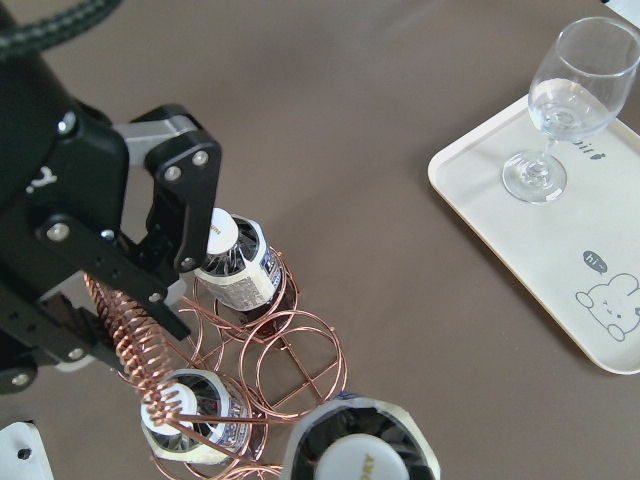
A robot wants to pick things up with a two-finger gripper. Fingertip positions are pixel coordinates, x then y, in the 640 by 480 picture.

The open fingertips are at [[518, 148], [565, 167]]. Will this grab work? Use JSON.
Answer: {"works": false, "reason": "slips"}

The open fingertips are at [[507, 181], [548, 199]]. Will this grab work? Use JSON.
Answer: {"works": false, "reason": "misses"}

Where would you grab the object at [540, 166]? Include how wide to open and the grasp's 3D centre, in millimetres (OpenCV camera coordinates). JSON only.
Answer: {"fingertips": [[520, 162], [557, 177]], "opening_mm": 43, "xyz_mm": [251, -79, 534]}

